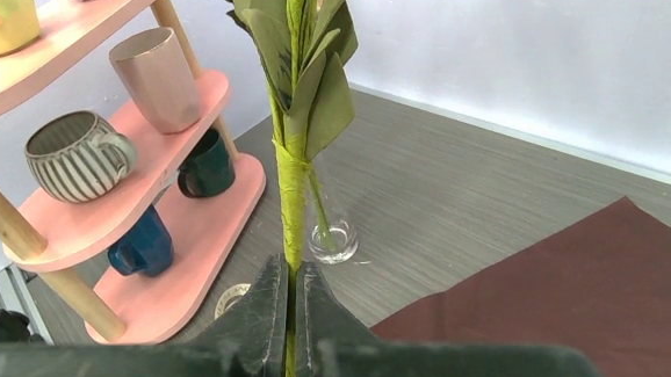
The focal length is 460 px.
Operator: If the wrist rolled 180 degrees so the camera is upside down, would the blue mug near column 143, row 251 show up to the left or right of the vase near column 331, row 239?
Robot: Right.
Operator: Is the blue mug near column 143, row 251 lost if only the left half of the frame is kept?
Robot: No.
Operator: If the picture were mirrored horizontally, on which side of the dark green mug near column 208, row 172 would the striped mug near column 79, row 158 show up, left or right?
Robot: Right.
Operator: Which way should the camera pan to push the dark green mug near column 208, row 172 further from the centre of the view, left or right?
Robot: Right.
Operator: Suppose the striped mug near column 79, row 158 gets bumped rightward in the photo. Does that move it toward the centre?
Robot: Yes.
